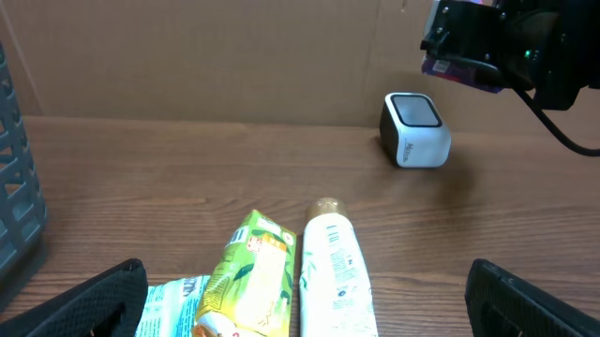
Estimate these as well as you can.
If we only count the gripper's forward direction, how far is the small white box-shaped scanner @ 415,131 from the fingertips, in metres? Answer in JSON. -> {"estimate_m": 0.384}
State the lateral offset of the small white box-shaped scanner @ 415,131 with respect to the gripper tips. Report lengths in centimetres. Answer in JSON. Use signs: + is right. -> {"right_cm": 18.0}
